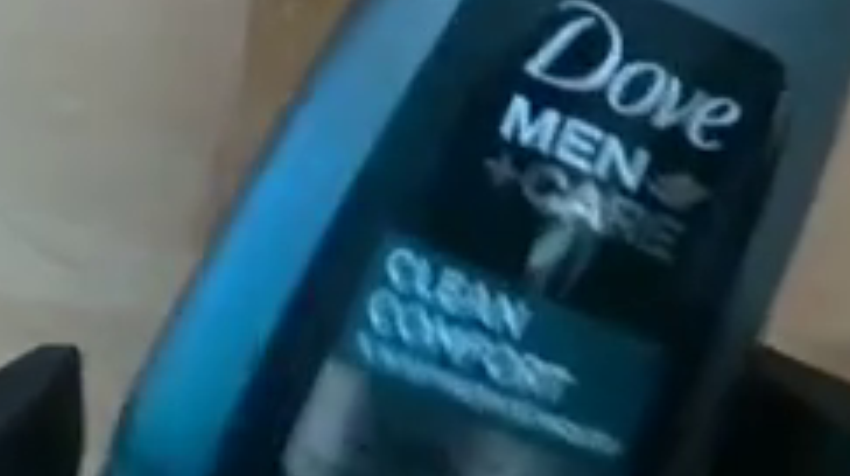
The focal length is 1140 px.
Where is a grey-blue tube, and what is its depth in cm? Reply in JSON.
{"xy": [411, 442], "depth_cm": 7.9}
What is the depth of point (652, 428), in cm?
8.2
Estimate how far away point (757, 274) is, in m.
0.085
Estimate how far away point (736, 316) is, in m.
0.084
